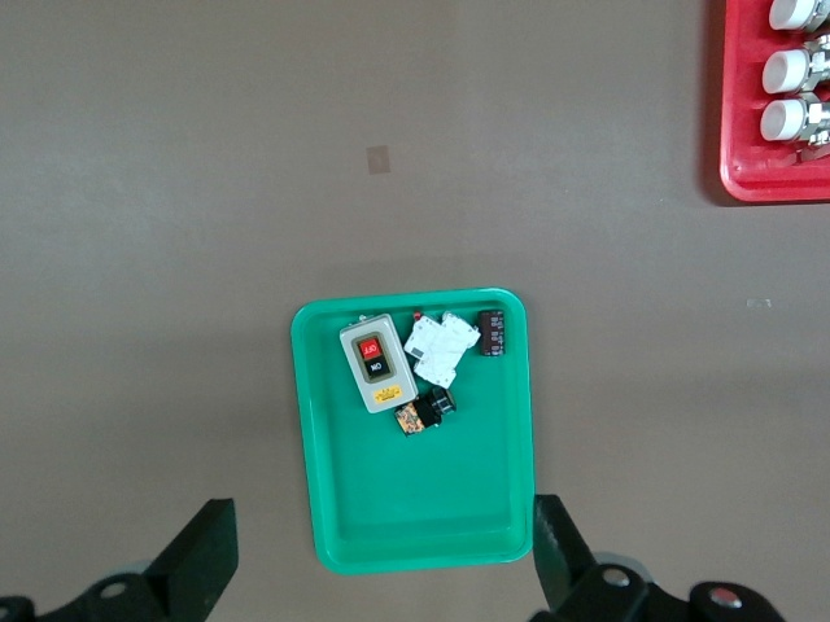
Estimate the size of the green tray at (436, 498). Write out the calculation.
Real span: about 32.9 cm
Edges: (406, 295), (427, 567)
Span in the image = sqrt((427 - 406)^2 + (567 - 295)^2) = 273 px
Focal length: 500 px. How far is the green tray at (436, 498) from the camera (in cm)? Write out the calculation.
Distance = focal length * real span / span in the image = 500 * 32.9 / 273 = 60.3 cm
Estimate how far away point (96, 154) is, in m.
0.56
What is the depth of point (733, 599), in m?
0.09
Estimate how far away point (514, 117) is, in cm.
56.0
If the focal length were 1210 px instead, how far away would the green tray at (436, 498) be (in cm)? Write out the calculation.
Distance = focal length * real span / span in the image = 1210 * 32.9 / 273 = 145.8 cm
